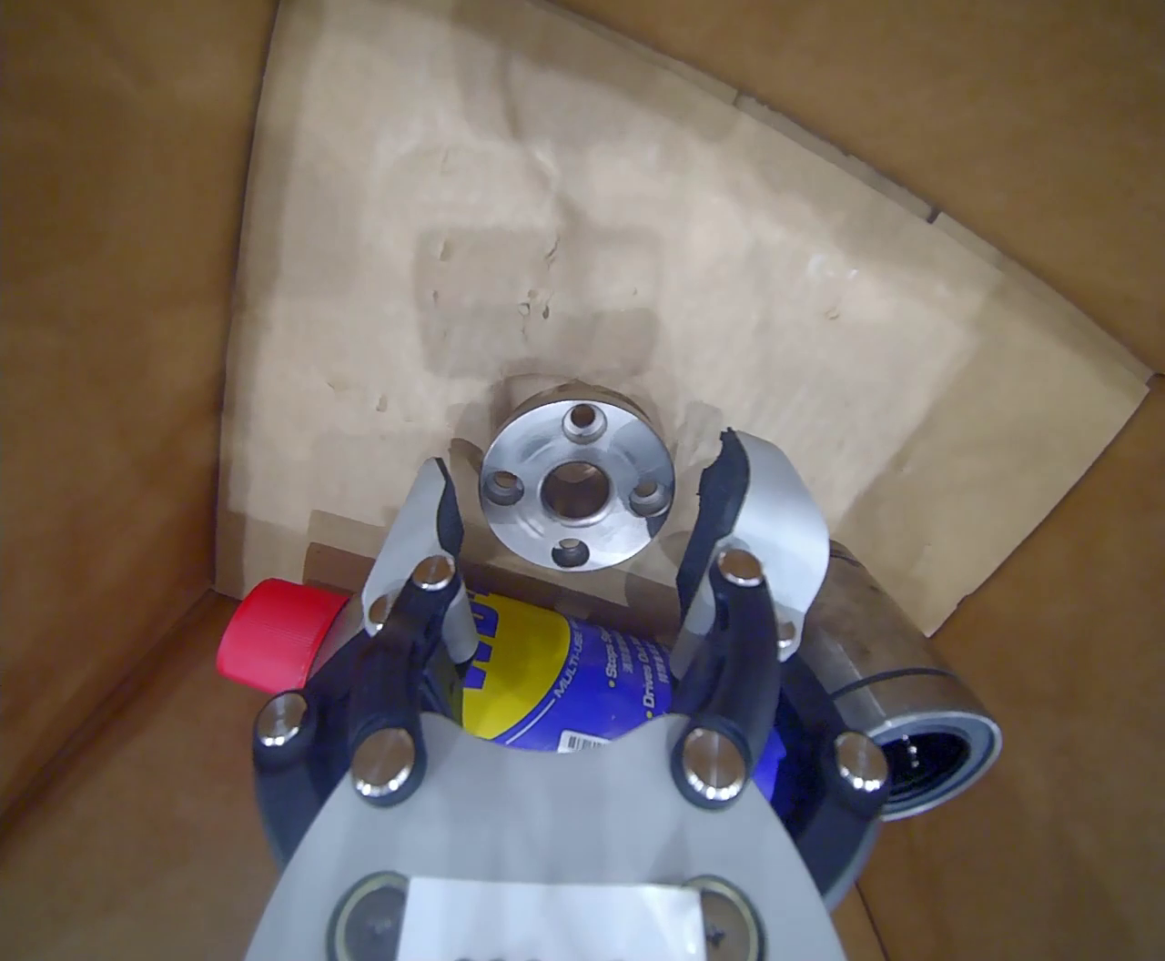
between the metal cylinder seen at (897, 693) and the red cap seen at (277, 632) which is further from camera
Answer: The red cap
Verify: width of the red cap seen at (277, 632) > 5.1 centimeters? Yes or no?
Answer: No
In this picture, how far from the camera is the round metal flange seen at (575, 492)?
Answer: 13.0 centimeters
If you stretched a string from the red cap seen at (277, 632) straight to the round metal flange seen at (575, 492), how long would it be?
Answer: 9.5 centimeters
